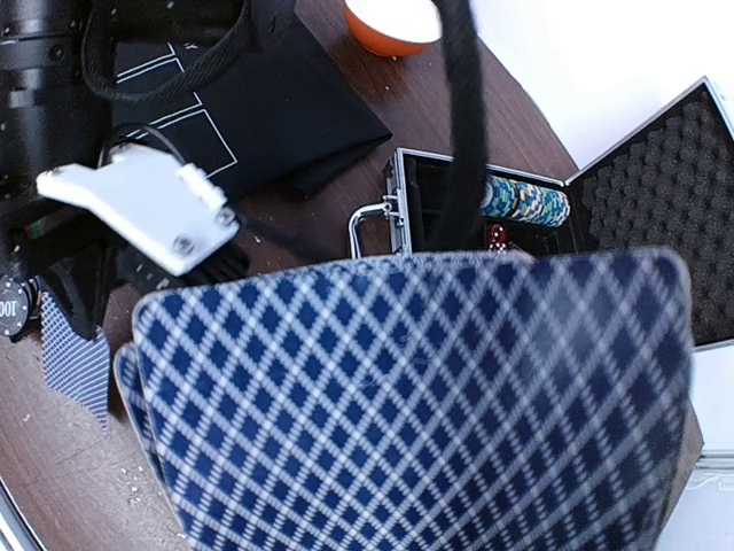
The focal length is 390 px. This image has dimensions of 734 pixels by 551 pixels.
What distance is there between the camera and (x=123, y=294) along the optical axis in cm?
24.3

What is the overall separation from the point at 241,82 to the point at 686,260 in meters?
0.424

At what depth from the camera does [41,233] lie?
0.344 ft

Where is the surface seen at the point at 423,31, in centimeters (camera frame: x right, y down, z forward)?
(5.8, -27.1, 37.9)

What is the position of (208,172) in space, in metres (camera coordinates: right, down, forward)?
(-0.127, -0.077, 0.277)

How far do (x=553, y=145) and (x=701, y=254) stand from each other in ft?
0.892

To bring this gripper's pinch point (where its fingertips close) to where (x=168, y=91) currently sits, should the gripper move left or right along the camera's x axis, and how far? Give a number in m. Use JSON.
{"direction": "left", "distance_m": 0.074}

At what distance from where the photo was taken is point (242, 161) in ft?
0.944

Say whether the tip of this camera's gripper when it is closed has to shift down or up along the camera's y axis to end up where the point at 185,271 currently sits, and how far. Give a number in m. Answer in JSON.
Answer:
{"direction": "up", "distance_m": 0.055}

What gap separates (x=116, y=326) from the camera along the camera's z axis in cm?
23.7

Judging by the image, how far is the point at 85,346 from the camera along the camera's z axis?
0.568ft

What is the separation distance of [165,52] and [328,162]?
8.11 inches

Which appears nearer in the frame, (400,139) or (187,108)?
(187,108)

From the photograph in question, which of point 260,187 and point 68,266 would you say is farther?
point 260,187

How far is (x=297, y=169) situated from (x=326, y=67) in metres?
0.130

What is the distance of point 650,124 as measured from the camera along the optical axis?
0.270 metres

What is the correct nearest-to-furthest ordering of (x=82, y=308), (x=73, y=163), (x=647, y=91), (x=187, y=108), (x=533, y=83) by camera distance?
(x=73, y=163), (x=82, y=308), (x=187, y=108), (x=647, y=91), (x=533, y=83)

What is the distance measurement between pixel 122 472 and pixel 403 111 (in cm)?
40.8

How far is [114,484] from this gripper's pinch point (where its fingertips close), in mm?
236

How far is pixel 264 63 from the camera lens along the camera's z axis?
32.9 centimetres

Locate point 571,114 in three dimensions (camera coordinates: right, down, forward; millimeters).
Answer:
(266, -211, 445)

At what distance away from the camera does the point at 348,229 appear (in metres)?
0.317

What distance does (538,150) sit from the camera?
443mm

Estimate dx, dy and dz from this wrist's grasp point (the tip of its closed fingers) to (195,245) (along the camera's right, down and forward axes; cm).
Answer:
(-6.0, -6.4, 2.7)

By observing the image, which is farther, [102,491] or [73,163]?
[102,491]

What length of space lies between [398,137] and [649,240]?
26.0cm

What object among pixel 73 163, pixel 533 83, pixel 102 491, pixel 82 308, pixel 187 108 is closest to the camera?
pixel 73 163
